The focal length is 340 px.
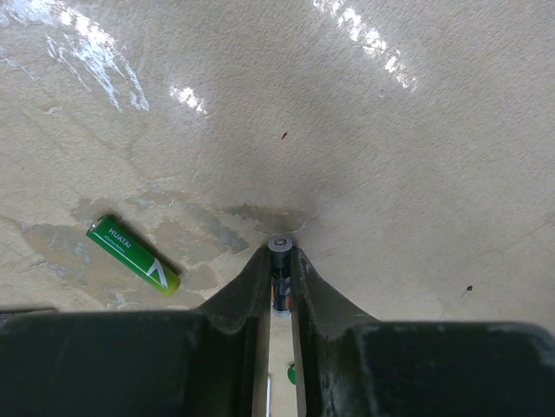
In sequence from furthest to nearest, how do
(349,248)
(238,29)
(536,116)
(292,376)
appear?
(292,376)
(349,248)
(536,116)
(238,29)

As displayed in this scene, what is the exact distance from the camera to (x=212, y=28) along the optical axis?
9.9 cm

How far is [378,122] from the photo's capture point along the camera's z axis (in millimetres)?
118

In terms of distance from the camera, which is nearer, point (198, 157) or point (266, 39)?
point (266, 39)

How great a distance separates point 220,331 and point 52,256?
0.14 meters

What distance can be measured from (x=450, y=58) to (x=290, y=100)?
0.05 metres

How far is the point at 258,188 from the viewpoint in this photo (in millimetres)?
131

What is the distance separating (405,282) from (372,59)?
10.7 centimetres

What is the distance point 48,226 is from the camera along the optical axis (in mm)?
135

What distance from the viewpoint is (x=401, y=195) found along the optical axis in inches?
5.38

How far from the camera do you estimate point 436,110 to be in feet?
0.38

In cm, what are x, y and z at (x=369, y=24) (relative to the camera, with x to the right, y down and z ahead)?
(2.5, -5.6, 10.0)

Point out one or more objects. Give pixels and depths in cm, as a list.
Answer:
- dark battery [280, 265]: 14.0 cm
- green battery [133, 254]: 13.6 cm

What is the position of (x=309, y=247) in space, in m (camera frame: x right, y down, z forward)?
(0.011, 0.015, 0.150)

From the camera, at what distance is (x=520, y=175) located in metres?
0.13

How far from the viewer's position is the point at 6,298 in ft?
0.52

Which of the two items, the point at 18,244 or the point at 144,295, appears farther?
the point at 144,295

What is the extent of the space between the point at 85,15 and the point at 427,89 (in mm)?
106
